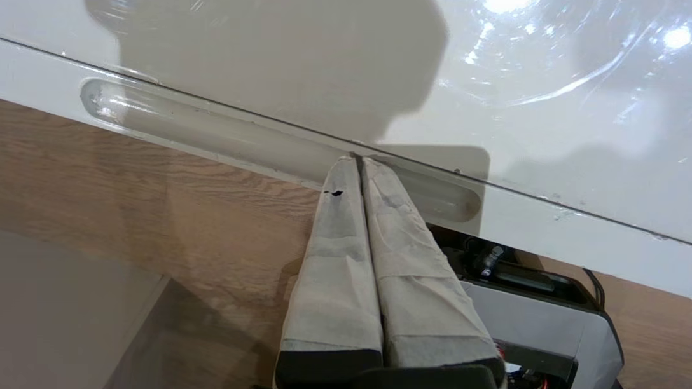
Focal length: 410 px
How far off is the spot at pixel (104, 179) from whoever took this picture?
[a] 152.7 cm
[b] 23.7 cm
[c] 82.1 cm
[d] 44.1 cm
Answer:
[c]
Tell me the distance from the camera to the spot at pixel (11, 142).
[a] 48.5 cm
[b] 78.9 cm
Answer:
[b]
Please compute the straight-line distance between the spot at pixel (588, 335) and the spot at pixel (254, 257).
[a] 41.2 cm
[b] 62.6 cm
[c] 144.3 cm
[d] 95.0 cm
Answer:
[b]
Is the spot at pixel (49, 251) or the spot at pixel (51, 356) the nearer one?
[a] the spot at pixel (51, 356)
[b] the spot at pixel (49, 251)
Answer:
[a]
what is distance between the spot at pixel (49, 251) and the spot at pixel (104, 179)
[a] 45.8 cm
[b] 23.4 cm
Answer:
[b]
